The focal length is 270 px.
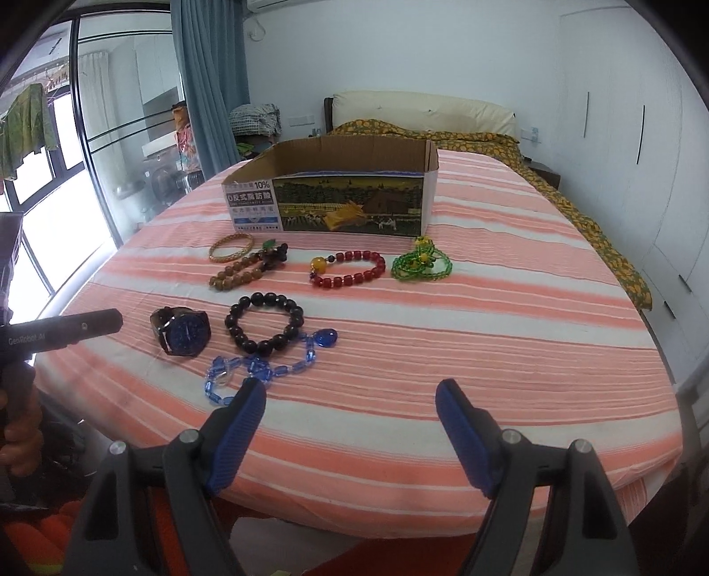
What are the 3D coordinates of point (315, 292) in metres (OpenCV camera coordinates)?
(-0.033, -0.014, 0.265)

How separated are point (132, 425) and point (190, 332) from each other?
101 mm

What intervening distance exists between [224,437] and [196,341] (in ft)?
0.560

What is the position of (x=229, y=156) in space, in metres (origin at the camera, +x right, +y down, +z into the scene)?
(-0.923, -1.160, 1.722)

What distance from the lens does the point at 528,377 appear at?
17.5 centimetres

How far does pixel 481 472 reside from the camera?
0.206 feet

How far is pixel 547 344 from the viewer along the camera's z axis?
19.5 centimetres

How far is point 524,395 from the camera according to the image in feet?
0.540

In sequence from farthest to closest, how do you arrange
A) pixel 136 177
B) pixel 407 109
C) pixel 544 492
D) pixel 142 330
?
pixel 136 177 → pixel 407 109 → pixel 142 330 → pixel 544 492

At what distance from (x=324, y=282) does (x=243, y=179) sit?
266mm

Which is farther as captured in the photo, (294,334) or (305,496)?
(294,334)

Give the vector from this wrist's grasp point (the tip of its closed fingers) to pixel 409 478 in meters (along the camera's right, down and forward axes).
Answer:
(0.034, 0.065, 0.006)

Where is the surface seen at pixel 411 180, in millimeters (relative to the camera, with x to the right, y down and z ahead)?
(69, -141, 276)

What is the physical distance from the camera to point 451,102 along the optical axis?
68.87 inches

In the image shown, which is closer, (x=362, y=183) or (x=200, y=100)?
(x=362, y=183)

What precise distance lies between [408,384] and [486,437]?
0.114 m

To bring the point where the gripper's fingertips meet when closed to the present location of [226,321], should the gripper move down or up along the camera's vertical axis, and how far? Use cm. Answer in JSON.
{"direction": "up", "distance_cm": 2.3}

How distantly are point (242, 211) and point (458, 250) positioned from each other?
0.297 metres

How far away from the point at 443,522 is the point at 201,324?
238mm

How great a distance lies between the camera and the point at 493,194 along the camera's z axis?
0.442 m

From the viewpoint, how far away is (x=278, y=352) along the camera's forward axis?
213 mm

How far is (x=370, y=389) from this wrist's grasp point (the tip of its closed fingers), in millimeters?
61

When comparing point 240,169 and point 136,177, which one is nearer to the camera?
point 240,169

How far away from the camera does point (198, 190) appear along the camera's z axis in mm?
607

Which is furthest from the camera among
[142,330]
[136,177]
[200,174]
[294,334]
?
[136,177]

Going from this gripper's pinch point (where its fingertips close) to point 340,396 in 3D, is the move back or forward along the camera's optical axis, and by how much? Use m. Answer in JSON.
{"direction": "forward", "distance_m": 0.052}

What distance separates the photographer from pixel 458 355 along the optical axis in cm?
19.8
